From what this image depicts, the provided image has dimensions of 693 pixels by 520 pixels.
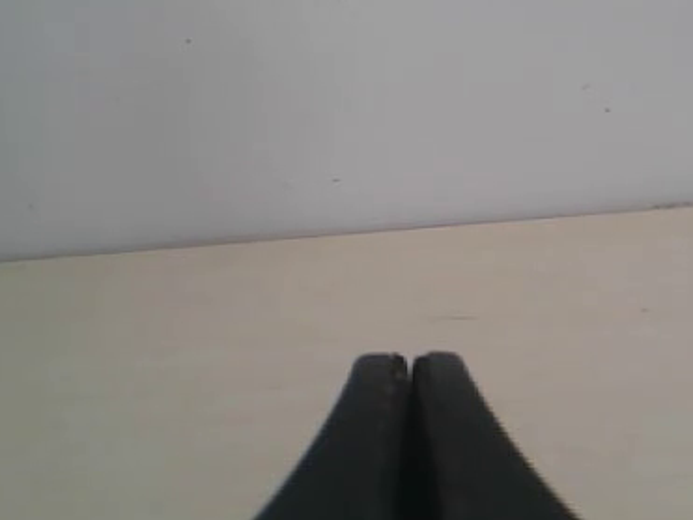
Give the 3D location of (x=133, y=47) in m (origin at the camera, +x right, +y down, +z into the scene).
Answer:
(-0.162, -0.162, 0.701)

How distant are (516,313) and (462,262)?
3.31 inches

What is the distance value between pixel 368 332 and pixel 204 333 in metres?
0.11

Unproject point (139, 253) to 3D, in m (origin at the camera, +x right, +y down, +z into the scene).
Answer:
(-0.169, -0.006, 0.768)

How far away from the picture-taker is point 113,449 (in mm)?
531

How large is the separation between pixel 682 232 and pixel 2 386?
1.558 feet

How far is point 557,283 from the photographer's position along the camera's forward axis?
623 mm

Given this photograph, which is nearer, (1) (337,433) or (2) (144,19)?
(1) (337,433)

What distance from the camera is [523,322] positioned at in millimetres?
586

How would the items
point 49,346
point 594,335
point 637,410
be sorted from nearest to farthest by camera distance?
point 637,410, point 594,335, point 49,346

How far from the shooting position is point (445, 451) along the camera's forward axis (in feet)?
0.30

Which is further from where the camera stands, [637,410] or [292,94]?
[292,94]

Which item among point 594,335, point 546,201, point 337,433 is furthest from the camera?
point 546,201

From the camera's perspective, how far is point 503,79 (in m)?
0.68

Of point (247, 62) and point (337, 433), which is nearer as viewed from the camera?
point (337, 433)

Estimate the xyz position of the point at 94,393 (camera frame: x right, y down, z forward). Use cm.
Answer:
(-15.3, 8.0, 58.5)

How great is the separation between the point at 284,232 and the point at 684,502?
417 millimetres

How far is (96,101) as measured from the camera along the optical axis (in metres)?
0.73

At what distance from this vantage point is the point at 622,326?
0.57 meters

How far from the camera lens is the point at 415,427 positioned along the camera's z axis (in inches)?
3.93

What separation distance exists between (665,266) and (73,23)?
468mm

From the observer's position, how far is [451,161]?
0.72m

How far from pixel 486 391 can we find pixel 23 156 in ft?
1.45
